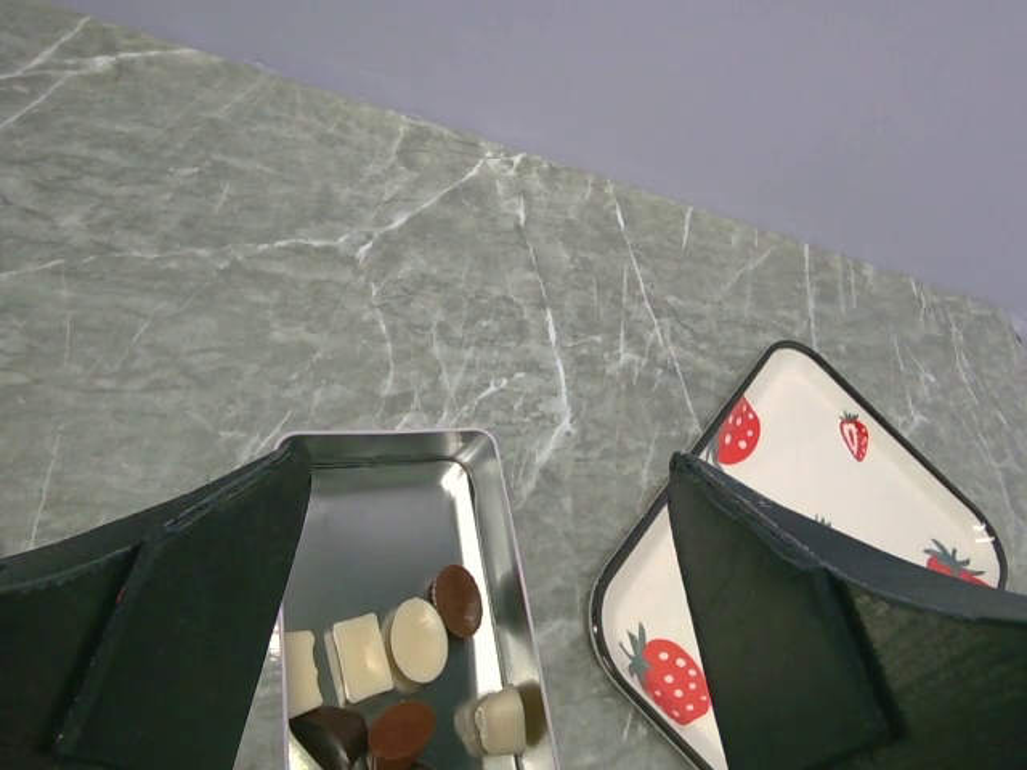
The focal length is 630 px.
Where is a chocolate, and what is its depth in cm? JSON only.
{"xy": [454, 592], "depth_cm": 32.5}
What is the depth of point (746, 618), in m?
0.099
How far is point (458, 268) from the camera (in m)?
0.457
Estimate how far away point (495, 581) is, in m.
0.339
